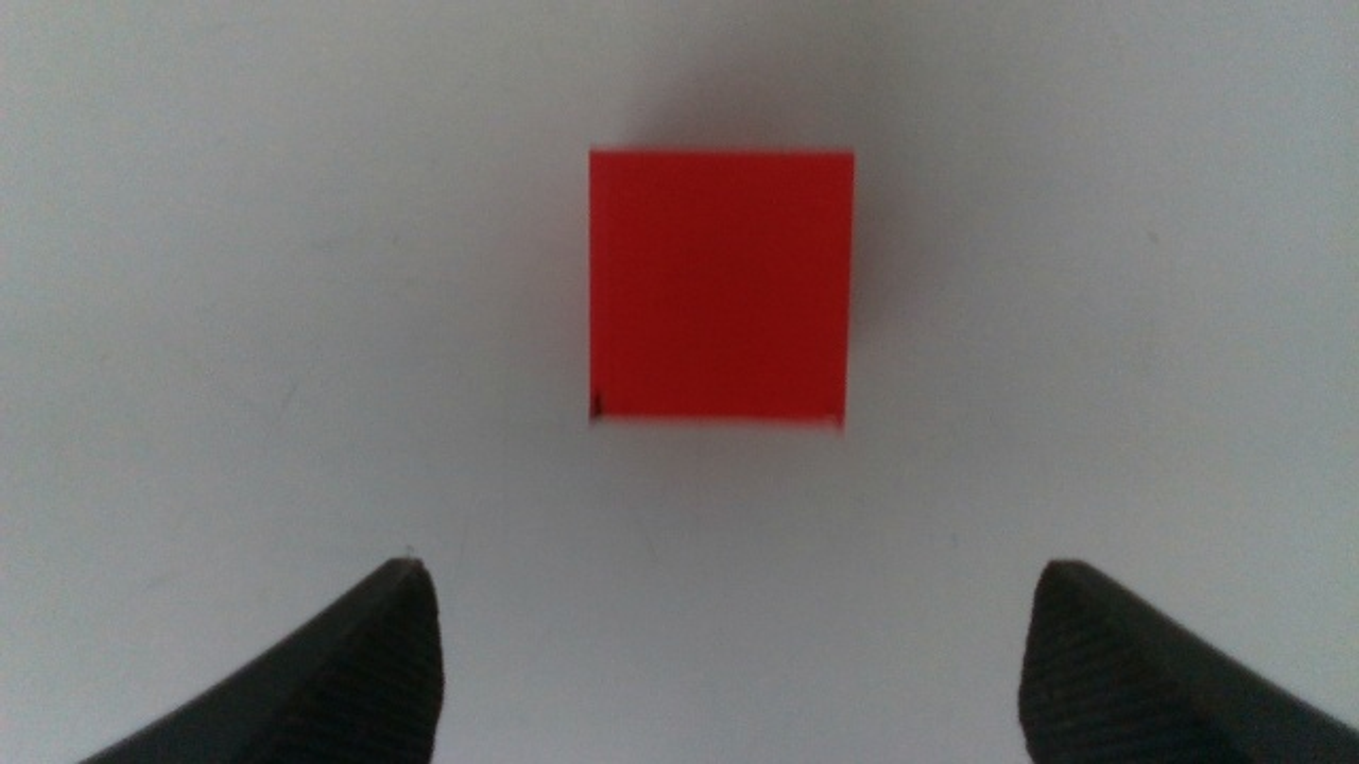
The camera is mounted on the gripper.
**Question:** Please work out how wide the red cube at pixel column 718, row 223 is. No need to be exact.
**Answer:** 2 inches.

**Question:** How much distance separates the camera from the red cube at pixel column 718, row 223? No need to be exact.
**Answer:** 7 inches.

